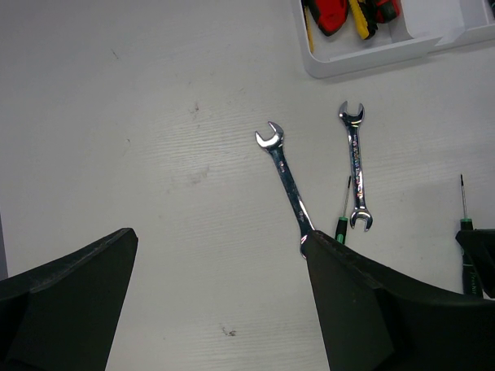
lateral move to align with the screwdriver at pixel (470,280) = 10 inches to the right.
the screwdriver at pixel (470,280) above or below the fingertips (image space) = Below.
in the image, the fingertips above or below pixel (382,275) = Above.
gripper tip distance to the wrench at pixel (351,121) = 11 inches.
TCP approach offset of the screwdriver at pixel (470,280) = 3 inches.
